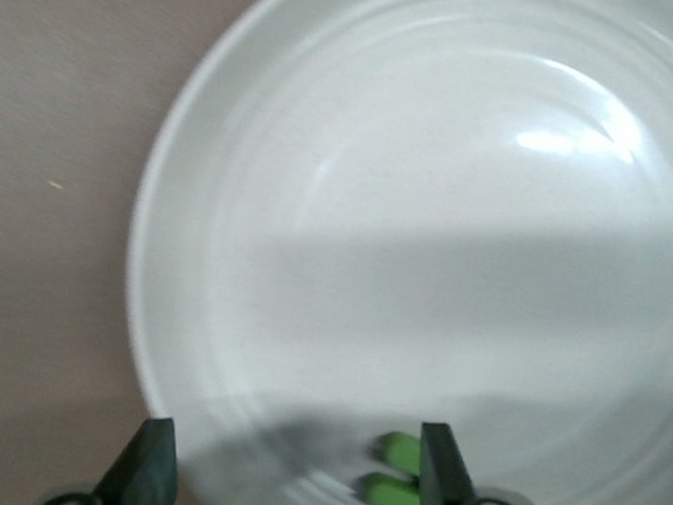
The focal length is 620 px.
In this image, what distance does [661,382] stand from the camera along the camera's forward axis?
7.54 inches

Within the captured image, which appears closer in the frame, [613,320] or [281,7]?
[281,7]

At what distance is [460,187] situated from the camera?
0.599ft

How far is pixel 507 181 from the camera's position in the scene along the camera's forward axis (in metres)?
0.183

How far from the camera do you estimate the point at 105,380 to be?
191 millimetres

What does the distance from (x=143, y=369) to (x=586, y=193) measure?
13.7cm

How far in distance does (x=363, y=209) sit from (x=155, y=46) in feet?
0.255

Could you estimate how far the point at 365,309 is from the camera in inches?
7.32

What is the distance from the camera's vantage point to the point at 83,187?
0.600 ft

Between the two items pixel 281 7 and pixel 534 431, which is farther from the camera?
pixel 534 431

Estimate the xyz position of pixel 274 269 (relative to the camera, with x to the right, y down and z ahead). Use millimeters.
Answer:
(-18, 5, 182)

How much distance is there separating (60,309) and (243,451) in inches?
2.76

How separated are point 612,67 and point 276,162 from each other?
0.102 m

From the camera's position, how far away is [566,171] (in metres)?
0.183

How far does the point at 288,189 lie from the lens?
179 millimetres

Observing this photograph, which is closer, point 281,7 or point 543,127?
point 281,7

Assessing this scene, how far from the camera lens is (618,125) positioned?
0.181 meters

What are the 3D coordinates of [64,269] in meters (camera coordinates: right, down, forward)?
(-0.082, 0.005, 0.186)

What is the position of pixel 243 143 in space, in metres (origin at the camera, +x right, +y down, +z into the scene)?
(-0.026, -0.031, 0.171)

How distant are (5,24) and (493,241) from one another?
0.158 m

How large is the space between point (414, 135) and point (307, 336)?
0.068 m
